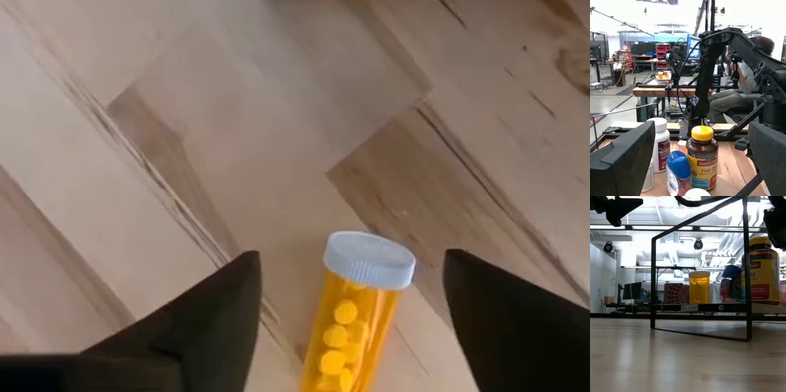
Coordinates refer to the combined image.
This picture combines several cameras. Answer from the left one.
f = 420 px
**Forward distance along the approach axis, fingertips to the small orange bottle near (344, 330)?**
I'd say 1.0cm.

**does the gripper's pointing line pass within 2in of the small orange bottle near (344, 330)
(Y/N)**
Y.

